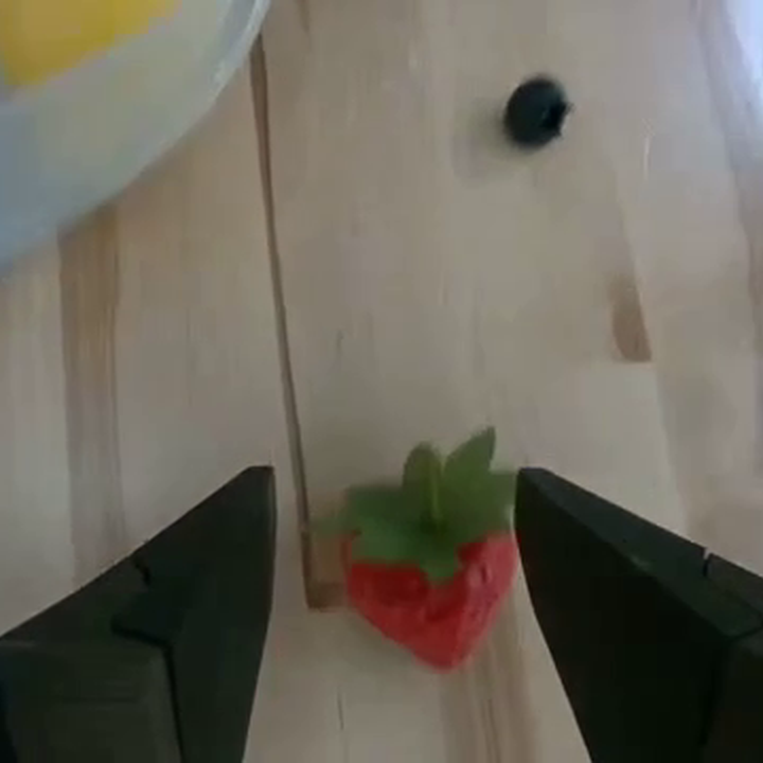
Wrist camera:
Operator: Based on the wrist camera, what up or down move of the end effector aligns it with the red strawberry at column 429, row 562? I need it in meters.
Robot: Down by 0.020 m
Operator: Quick check: fingertips to the red strawberry at column 429, row 562, along the approach axis, how far? I need it in meters.
Robot: 0.012 m
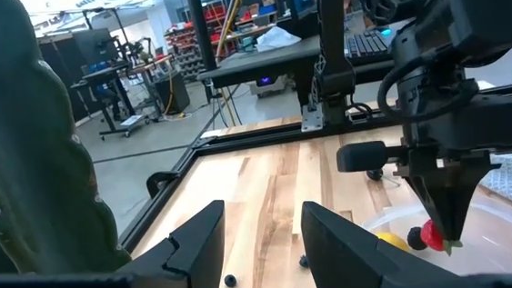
Operator: Based on the wrist camera, what up or down move of the end effector aligns it with the red strawberry at column 435, row 233? I need it in meters.
Robot: Down by 0.135 m
Operator: Quick check: fingertips to the red strawberry at column 435, row 233, along the approach axis, how far? I need it in meters.
Robot: 0.188 m
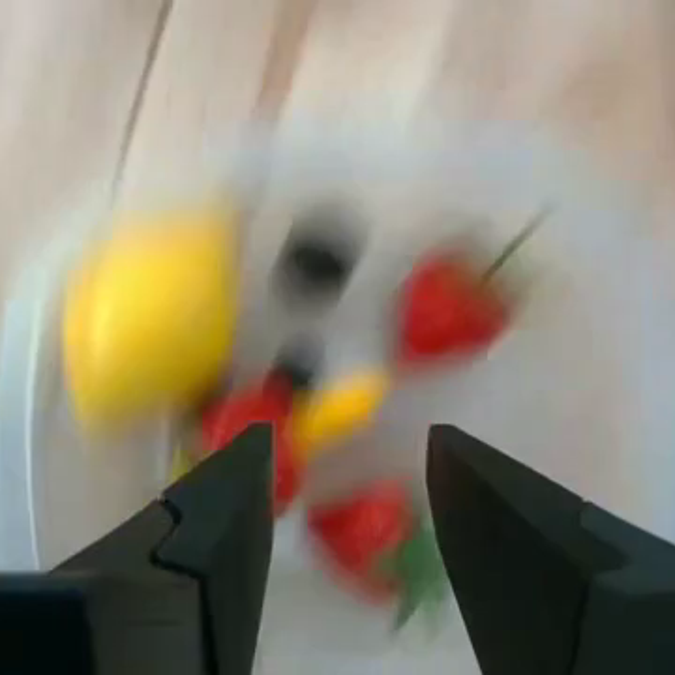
Operator: Based on the wrist camera, what up or down move of the end effector aligns it with the dark berry? I need it in meters.
Robot: Up by 0.020 m
Operator: Quick check: fingertips to the dark berry, along the approach axis, how far? I need it in meters.
Robot: 0.073 m
